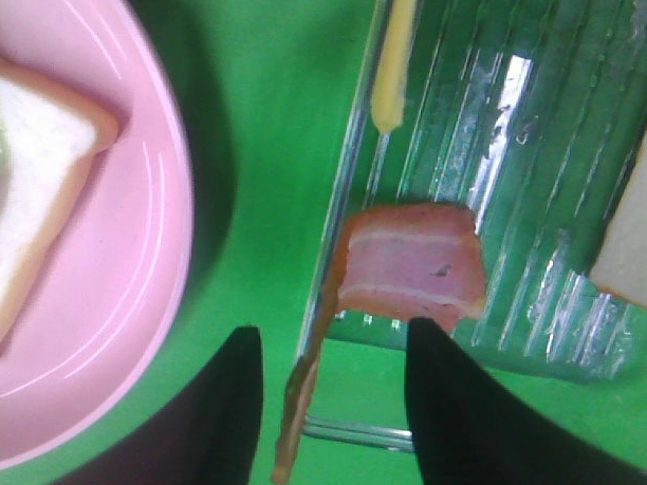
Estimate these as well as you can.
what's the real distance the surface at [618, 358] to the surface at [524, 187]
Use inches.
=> Approximately 3.4 inches
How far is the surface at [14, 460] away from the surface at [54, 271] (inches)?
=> Approximately 2.6 inches
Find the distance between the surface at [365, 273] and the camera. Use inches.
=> Approximately 7.5 inches
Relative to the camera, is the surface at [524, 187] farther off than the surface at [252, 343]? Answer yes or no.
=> Yes
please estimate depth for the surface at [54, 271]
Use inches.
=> Approximately 7.6 inches
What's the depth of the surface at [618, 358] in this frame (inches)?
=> Approximately 8.7 inches
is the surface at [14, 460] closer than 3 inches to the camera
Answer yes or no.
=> No
